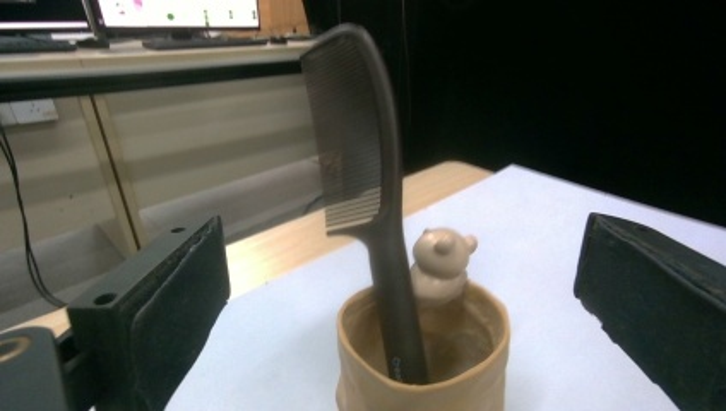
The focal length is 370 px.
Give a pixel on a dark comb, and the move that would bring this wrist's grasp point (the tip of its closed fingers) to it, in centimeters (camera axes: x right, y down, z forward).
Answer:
(365, 163), offset (-0.9, -2.7, 5.9)

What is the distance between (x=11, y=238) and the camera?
1033 mm

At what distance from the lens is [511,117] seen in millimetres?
930

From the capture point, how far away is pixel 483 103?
1.00m

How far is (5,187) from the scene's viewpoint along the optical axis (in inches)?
38.80

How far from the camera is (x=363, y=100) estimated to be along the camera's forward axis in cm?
16.9

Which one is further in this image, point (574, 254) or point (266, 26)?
point (266, 26)

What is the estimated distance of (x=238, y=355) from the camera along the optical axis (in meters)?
0.23

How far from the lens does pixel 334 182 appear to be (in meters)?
0.18

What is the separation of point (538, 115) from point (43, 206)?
4.447 feet

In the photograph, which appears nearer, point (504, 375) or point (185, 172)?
point (504, 375)

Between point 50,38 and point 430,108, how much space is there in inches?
49.10

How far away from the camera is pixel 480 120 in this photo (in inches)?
40.30

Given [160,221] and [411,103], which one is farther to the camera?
[160,221]

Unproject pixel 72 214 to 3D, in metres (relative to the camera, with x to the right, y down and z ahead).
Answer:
(-0.880, 0.028, 1.115)

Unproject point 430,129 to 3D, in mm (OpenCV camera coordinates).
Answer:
(219, -249, 1211)

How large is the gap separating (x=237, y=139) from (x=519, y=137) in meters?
1.01

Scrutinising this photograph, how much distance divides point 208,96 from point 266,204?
650 mm
